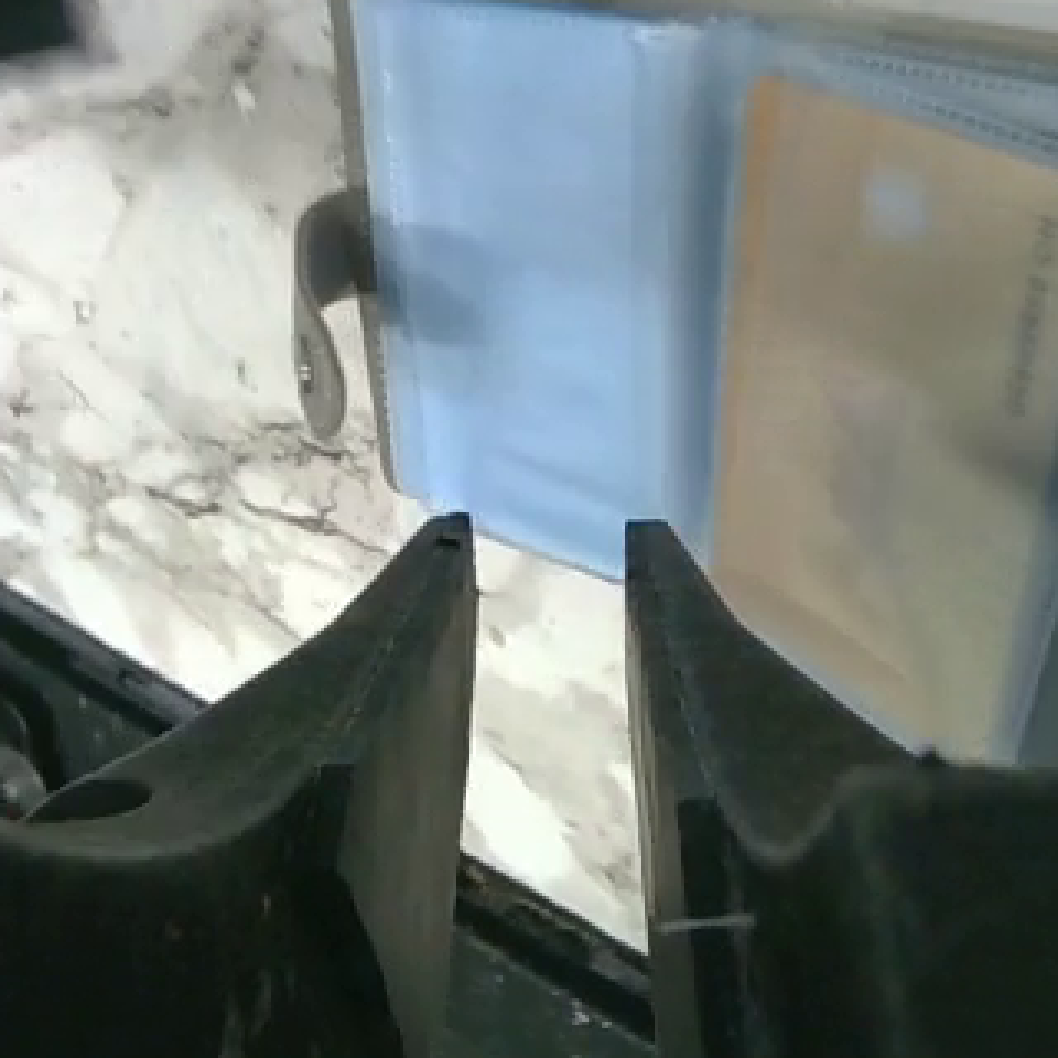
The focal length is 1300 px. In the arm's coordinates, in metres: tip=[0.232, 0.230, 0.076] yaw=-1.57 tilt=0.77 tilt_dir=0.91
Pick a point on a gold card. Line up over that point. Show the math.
Gold card: pixel (914, 266)
Where the gripper would land: (779, 390)
Offset right in the picture ≈ 0.019 m
Offset up in the picture ≈ 0.022 m
Picture right, in the arm's axes = (cos(yaw), sin(yaw)) = (cos(-1.57), sin(-1.57)) = (0.001, -1.000)
Picture up, in the arm's axes = (-sin(yaw), cos(yaw)) = (1.000, 0.001)
Move = offset right · picture right + offset up · picture up = 0.019 · (0.001, -1.000) + 0.022 · (1.000, 0.001) = (0.022, -0.019) m
New position = tip + move = (0.232, 0.230) + (0.022, -0.019) = (0.254, 0.211) m
Length of the move = √(0.022² + (-0.019)²) = 0.029 m
Lined up before moving (within 0.02 m)? 0.029 ≥ 0.02, so no
